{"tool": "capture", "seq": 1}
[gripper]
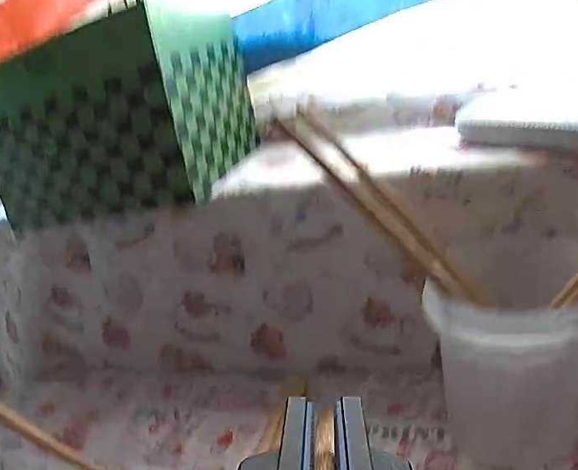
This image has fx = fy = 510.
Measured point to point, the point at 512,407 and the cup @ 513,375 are 2.3 centimetres apart.
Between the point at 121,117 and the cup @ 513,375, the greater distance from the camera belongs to the point at 121,117.
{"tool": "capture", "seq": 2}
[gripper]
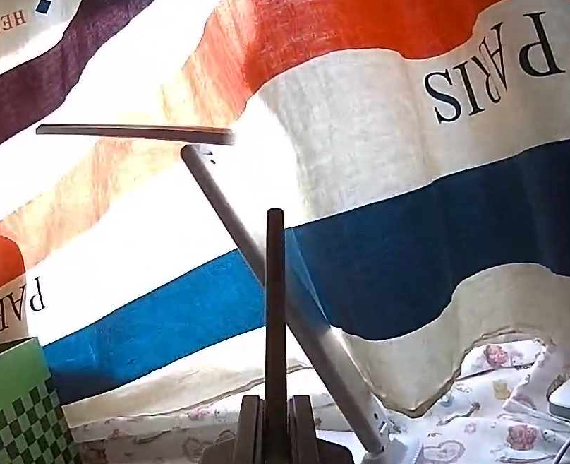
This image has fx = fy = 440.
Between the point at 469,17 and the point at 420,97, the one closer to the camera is the point at 469,17.
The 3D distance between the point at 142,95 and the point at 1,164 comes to 15.9 centimetres.
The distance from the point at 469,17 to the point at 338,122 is 10.9 centimetres.
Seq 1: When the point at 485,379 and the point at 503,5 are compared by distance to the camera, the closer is the point at 485,379.
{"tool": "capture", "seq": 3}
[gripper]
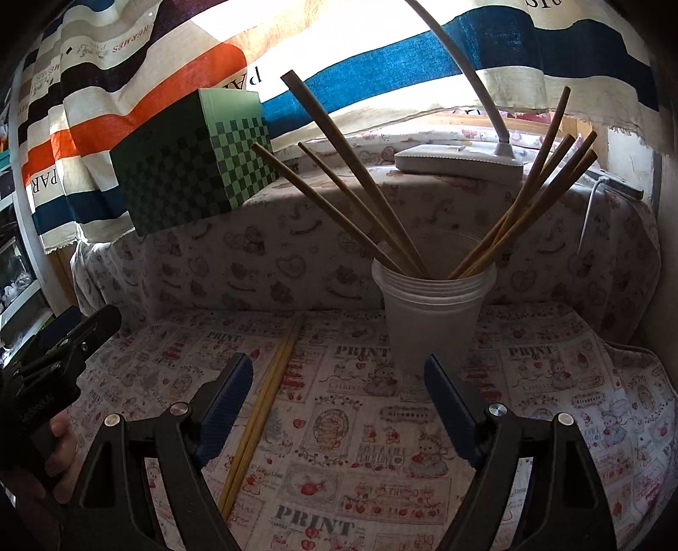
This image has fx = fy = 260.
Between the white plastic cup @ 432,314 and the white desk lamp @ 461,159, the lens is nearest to the white plastic cup.
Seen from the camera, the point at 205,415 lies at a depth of 6.7 centimetres.
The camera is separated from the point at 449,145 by 27.2 centimetres.
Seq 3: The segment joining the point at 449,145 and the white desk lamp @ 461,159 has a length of 10.7 centimetres.
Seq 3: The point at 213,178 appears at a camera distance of 21.5 centimetres.
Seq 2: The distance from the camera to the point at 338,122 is 20.6 centimetres.
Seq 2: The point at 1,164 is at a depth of 34.1 centimetres.
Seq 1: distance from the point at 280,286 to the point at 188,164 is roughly 10.3 centimetres
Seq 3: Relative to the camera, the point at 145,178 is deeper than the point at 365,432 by 4.3 centimetres.
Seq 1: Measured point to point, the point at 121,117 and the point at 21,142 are 9.3 centimetres apart.
